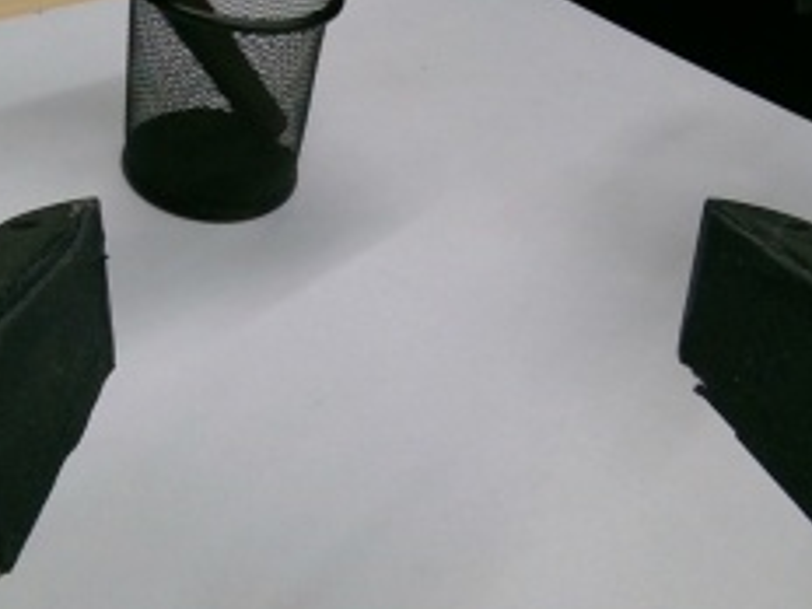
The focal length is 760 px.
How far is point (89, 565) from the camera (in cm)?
21.8
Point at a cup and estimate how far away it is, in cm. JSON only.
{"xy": [229, 85], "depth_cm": 29.5}
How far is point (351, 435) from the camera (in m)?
0.270
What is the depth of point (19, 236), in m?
0.090
